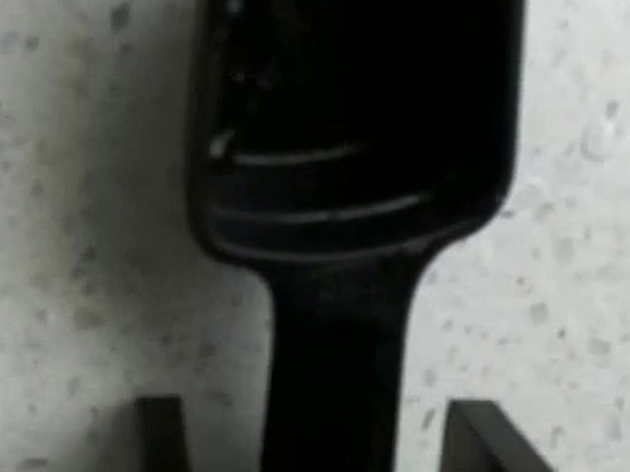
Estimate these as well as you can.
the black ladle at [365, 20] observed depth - 15 centimeters
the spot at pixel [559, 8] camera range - 18 centimeters
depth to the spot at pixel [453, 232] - 15 centimeters
